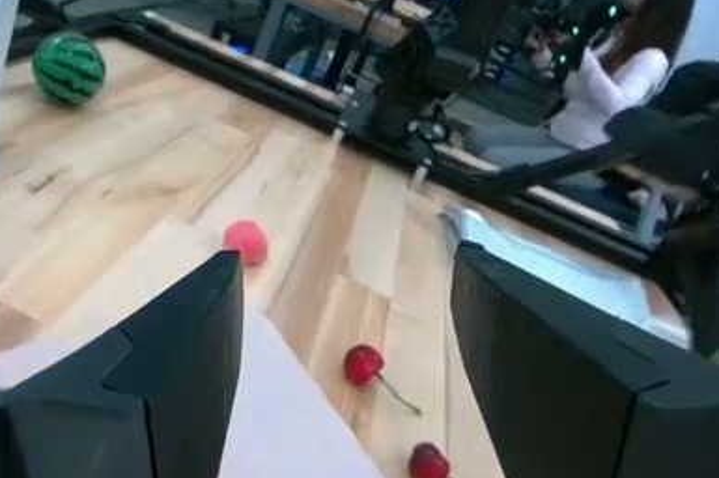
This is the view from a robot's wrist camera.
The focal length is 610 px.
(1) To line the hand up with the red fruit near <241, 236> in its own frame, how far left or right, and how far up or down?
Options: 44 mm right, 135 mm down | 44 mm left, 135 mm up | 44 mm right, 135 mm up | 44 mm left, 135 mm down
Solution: 44 mm left, 135 mm down
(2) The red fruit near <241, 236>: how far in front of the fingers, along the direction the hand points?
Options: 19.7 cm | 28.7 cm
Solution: 28.7 cm
